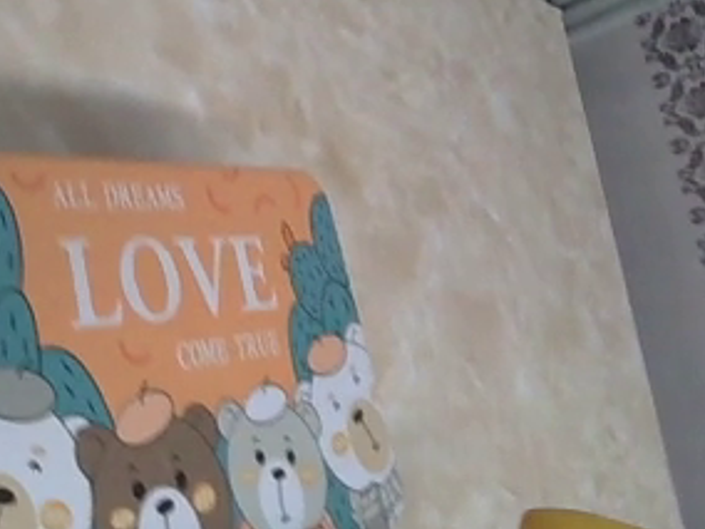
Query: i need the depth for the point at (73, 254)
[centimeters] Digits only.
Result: 26.0
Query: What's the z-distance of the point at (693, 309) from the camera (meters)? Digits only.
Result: 0.800
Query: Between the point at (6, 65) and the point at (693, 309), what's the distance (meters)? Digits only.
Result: 0.604
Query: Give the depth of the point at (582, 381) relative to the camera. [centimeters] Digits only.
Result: 65.9
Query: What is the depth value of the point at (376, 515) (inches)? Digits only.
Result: 13.1
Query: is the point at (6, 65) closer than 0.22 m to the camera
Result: No
